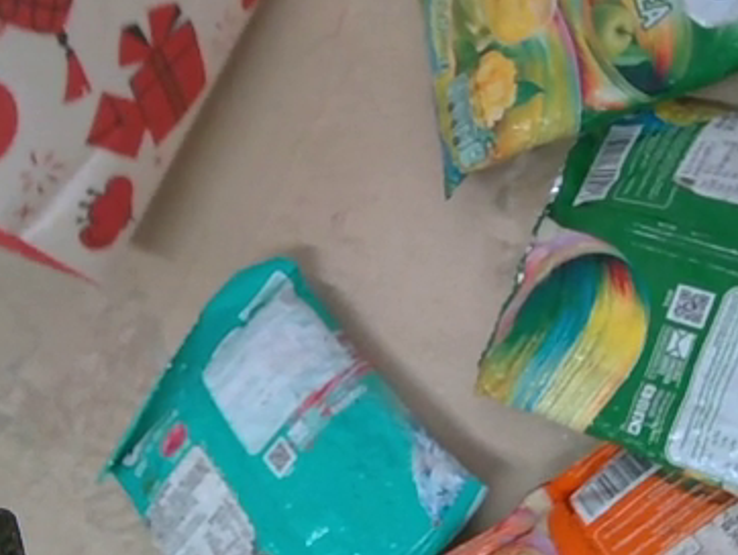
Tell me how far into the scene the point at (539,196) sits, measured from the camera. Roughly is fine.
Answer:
~0.32 m
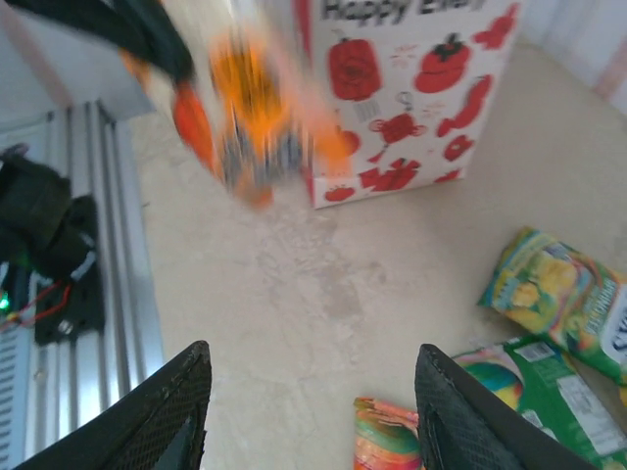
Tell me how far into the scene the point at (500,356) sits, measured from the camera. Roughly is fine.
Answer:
~0.36 m
